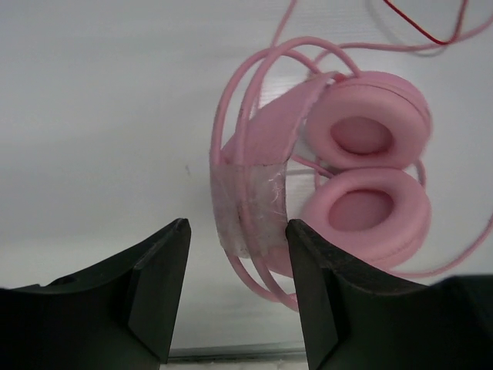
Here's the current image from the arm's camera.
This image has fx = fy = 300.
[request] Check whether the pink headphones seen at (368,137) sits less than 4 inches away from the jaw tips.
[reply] no
